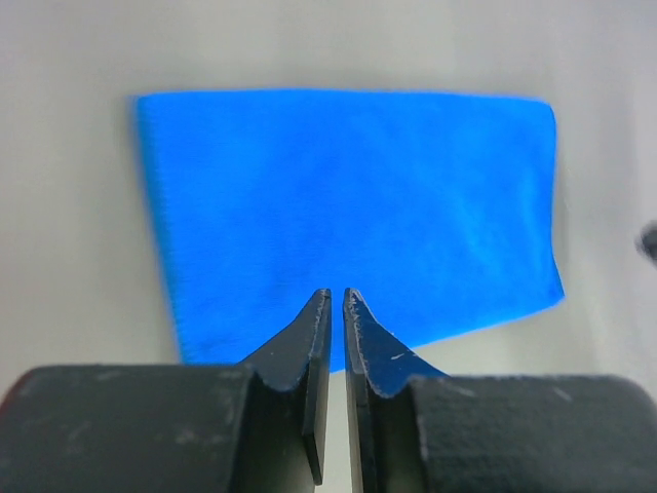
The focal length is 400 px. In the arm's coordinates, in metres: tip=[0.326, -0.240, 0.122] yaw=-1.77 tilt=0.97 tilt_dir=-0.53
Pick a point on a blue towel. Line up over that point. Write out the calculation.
Blue towel: at (404, 197)
Spot straight below the gripper: (269, 283)
Gap right in the image ~ 0.094 m
Gap up in the image ~ 0.056 m
Image right, in the arm's axes = (cos(yaw), sin(yaw)) = (cos(-1.77), sin(-1.77)) = (-0.198, -0.980)
Image up, in the arm's axes = (-sin(yaw), cos(yaw)) = (0.980, -0.198)
Move = gap right * image right + gap up * image up = 0.094 * (-0.198, -0.980) + 0.056 * (0.980, -0.198) = (0.036, -0.103) m
Goal = tip + move = (0.326, -0.240) + (0.036, -0.103) = (0.362, -0.343) m
Length of the move = sqrt(0.036**2 + (-0.103)**2) = 0.109 m
Lined up before moving (within 0.02 m)? 0.109 >= 0.02, so no
